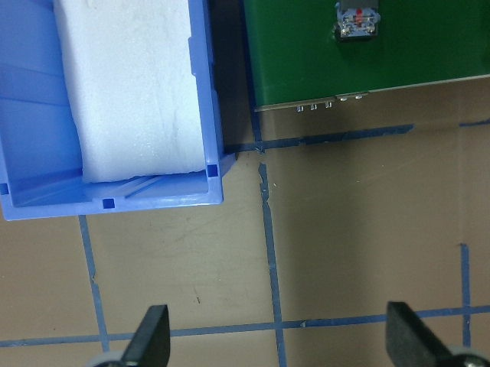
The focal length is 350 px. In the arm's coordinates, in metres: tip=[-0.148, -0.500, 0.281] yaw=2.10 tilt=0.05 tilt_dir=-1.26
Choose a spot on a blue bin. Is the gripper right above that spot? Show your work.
Blue bin: pixel (41, 185)
Spot straight below the gripper: (270, 207)
Offset right in the picture ≈ -0.231 m
Offset up in the picture ≈ 0.041 m
Picture right, in the arm's axes = (cos(yaw), sin(yaw)) = (cos(2.10), sin(2.10)) = (-0.505, 0.863)
Picture up, in the arm's axes = (-sin(yaw), cos(yaw)) = (-0.863, -0.505)
Move = offset right · picture right + offset up · picture up = -0.231 · (-0.505, 0.863) + 0.041 · (-0.863, -0.505) = (0.081, -0.220) m
Goal = tip + move = (-0.148, -0.500) + (0.081, -0.220) = (-0.067, -0.720) m
Distance to move = √(0.081² + (-0.220)²) = 0.234 m
Lined up (within 0.02 m)? 0.234 ≥ 0.02, so no
